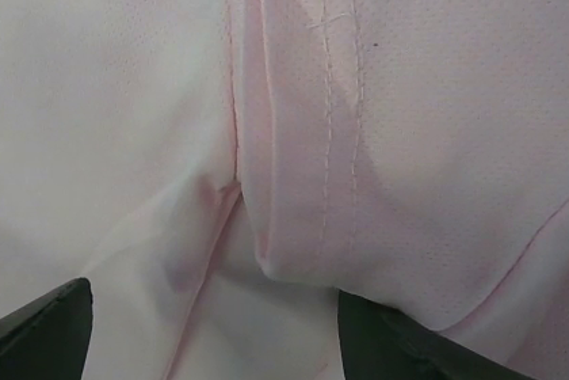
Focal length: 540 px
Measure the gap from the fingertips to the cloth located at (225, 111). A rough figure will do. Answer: 5 centimetres
